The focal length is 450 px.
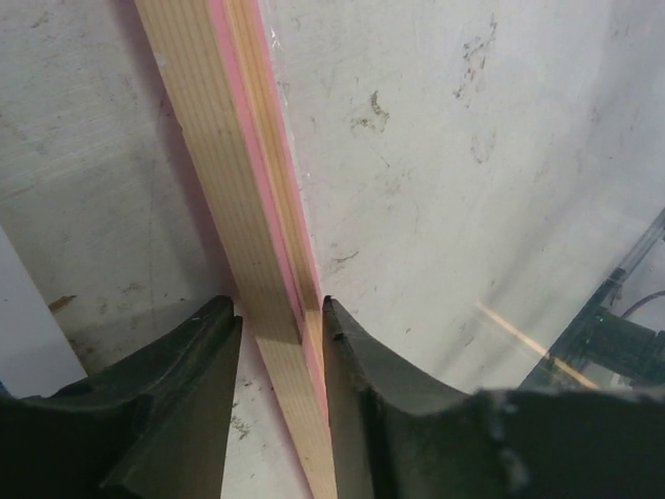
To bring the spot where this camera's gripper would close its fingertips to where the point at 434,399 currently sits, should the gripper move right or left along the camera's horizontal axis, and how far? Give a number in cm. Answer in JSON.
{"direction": "right", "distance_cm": 3.4}

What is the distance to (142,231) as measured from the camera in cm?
11.8

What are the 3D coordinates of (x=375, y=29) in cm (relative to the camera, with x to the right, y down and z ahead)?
(1.4, -7.4, 15.4)

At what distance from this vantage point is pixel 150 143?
0.365 ft

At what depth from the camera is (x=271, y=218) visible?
0.389 feet

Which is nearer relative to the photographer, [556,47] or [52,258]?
[52,258]

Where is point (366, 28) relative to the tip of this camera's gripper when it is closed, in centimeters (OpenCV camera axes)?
(3.0, -9.2, 0.3)

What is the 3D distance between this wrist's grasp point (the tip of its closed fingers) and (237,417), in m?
0.057

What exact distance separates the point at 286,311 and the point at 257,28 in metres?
0.077

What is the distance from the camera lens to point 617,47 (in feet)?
1.051

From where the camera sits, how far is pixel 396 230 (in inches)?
8.17

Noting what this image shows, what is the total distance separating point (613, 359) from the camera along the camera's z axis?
53.7 centimetres

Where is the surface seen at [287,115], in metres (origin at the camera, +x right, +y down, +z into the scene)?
(-0.014, -0.042, 0.140)

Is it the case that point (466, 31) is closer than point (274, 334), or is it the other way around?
point (274, 334)

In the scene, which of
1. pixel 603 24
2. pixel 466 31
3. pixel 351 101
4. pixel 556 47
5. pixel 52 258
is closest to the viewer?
pixel 52 258

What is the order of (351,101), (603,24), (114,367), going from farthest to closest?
(603,24) → (351,101) → (114,367)

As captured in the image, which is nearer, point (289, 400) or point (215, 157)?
point (215, 157)

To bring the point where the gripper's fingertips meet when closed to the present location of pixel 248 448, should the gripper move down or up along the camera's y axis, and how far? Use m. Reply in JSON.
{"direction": "down", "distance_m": 0.066}

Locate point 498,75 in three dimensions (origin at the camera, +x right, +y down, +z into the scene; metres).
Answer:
(0.078, -0.083, 0.223)

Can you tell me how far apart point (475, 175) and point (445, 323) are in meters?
0.094

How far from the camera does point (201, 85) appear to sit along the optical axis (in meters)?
0.100

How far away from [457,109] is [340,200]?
7.8 centimetres

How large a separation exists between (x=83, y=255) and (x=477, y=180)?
0.199 metres

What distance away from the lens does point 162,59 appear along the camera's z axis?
0.101 metres

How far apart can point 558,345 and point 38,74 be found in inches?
21.33

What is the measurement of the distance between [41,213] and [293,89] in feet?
0.262

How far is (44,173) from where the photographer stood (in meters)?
0.096
